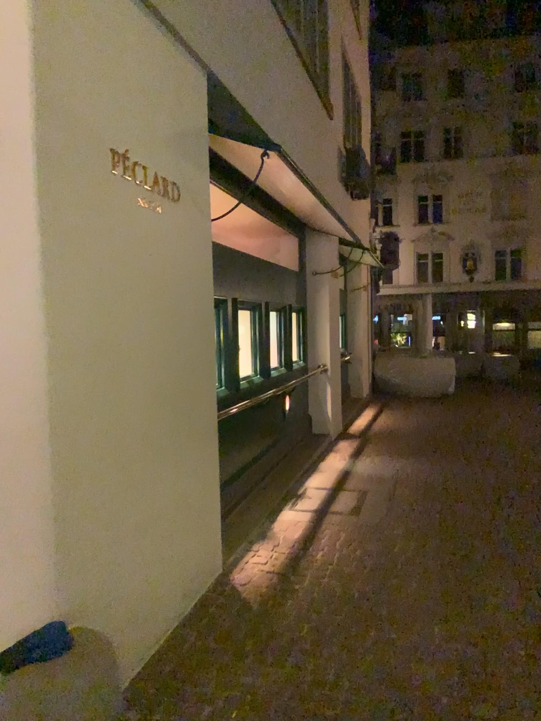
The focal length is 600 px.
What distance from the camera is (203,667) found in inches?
106

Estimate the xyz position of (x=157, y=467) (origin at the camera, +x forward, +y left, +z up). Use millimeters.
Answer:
(2891, 534, -550)

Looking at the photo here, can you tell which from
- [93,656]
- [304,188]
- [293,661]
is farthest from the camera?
[304,188]

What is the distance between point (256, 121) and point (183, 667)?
3502 millimetres

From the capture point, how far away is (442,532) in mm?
4402

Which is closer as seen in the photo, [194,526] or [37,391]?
[37,391]

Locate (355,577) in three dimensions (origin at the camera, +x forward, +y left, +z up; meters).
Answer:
(3.68, -0.52, -1.37)

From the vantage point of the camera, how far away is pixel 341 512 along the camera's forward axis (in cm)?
472

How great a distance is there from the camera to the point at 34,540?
6.98 ft

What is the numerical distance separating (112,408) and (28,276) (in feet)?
2.21

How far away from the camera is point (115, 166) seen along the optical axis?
8.26 feet

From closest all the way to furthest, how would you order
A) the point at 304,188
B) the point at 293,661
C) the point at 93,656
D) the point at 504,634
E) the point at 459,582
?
the point at 93,656 → the point at 293,661 → the point at 504,634 → the point at 459,582 → the point at 304,188

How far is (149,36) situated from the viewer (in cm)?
283

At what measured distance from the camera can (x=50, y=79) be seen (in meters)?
2.08

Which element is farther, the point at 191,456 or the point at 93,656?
the point at 191,456

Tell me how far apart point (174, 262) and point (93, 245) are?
824 mm

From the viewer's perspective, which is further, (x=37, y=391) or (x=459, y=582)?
(x=459, y=582)

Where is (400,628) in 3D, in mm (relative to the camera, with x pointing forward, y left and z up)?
(3113, -674, -1421)

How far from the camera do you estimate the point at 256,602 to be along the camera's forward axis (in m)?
3.31

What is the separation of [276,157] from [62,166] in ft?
7.48

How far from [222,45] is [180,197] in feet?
4.18

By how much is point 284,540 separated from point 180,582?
121 cm

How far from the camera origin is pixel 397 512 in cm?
475
